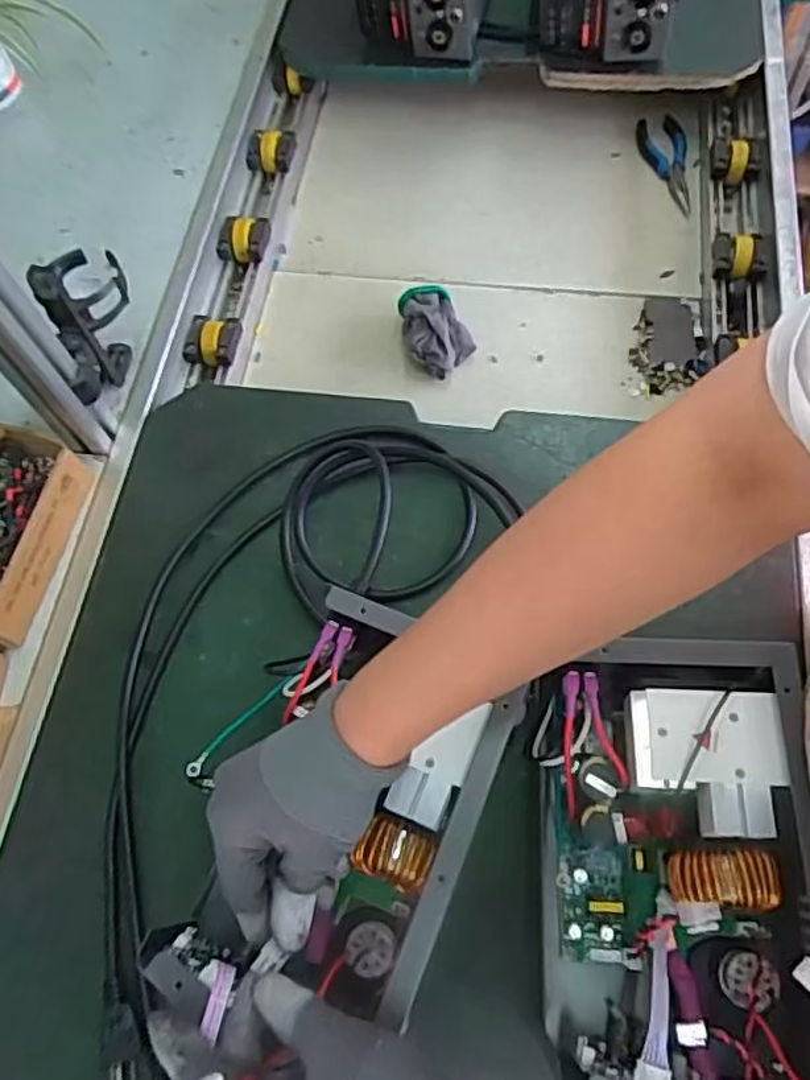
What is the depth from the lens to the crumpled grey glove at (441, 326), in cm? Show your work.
Opposite edges: (408, 288), (453, 371)
Actual size across the view ~ 10.4 cm
Size in pixels = sqrt((453 - 408)**2 + (371 - 288)**2) = 94 px
Focal length ~ 750 px
Distance from the camera = focal length * actual size / size in pixels = 750 * 10.4 / 94 = 83.0 cm
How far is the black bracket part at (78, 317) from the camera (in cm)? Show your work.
Opposite edges: (65, 253), (122, 387)
Actual size across the view ~ 13.4 cm
Size in pixels = sqrt((122 - 65)**2 + (387 - 253)**2) = 146 px
Distance from the camera = focal length * actual size / size in pixels = 750 * 13.4 / 146 = 68.8 cm
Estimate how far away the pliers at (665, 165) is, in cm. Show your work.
Opposite edges: (670, 114), (685, 216)
Actual size across the view ~ 12.7 cm
Size in pixels = sqrt((685 - 670)**2 + (216 - 114)**2) = 103 px
Distance from the camera = focal length * actual size / size in pixels = 750 * 12.7 / 103 = 92.5 cm
